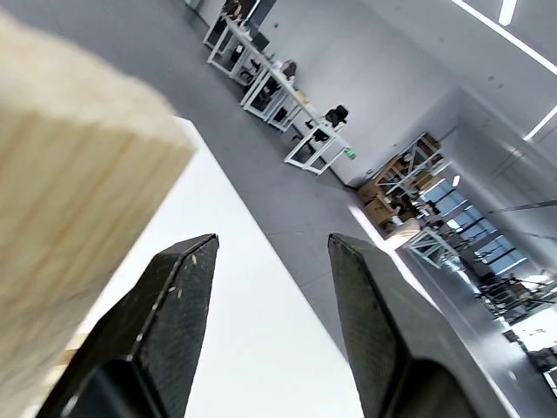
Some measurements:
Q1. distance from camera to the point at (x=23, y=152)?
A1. 1.7 inches

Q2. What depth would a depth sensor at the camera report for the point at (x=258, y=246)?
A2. 19.6 inches

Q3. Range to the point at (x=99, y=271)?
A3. 2.8 inches

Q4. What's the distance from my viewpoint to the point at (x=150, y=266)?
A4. 2.9 inches

